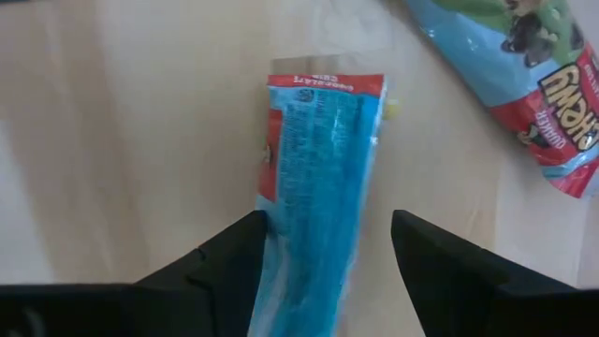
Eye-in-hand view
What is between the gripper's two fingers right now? A blue and red wrapper
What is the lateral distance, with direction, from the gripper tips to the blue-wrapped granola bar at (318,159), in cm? left: 0.5cm
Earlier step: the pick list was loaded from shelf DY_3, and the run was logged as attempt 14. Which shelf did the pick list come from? The pick list came from shelf DY_3.
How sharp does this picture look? It is rather soft and blurry, with little fine detail.
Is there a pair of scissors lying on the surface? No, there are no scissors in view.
